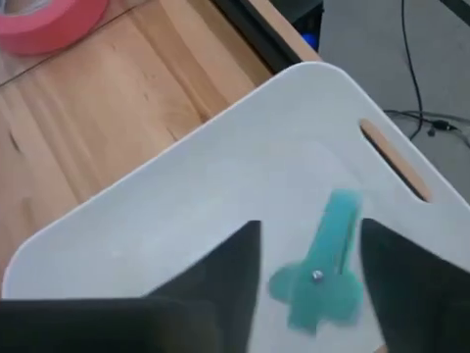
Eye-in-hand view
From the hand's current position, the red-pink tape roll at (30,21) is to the left.
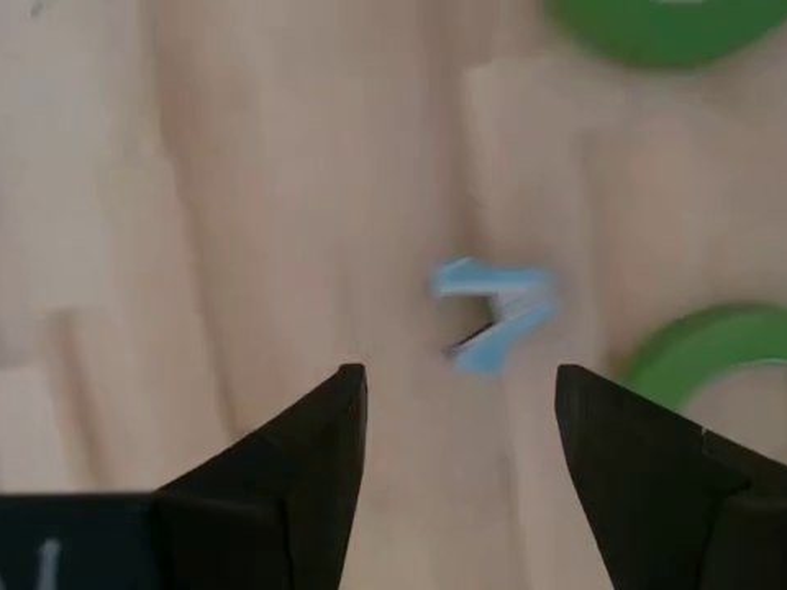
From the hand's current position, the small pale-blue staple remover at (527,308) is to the right.
